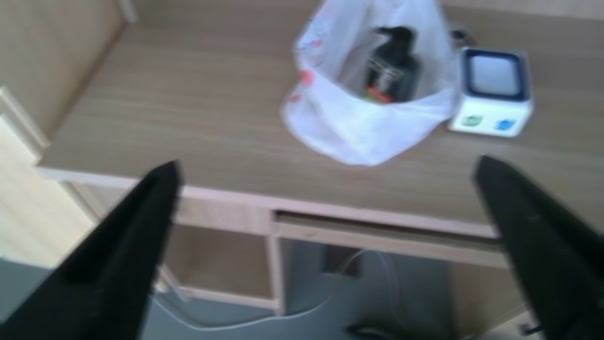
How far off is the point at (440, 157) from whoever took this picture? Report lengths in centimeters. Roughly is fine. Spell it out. Fifty-four centimetres.
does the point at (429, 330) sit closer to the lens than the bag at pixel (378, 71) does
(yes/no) No.
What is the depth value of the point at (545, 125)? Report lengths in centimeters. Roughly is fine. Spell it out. Fifty-eight centimetres.
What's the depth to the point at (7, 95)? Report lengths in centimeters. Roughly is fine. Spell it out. Forty-eight centimetres.
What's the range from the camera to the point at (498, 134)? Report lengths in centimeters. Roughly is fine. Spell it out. Fifty-six centimetres.
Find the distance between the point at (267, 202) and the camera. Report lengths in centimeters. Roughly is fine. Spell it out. Fifty centimetres.
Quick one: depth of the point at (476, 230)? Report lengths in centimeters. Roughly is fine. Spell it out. Forty-eight centimetres.
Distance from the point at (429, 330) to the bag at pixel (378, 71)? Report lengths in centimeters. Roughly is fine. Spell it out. Eighty-five centimetres.
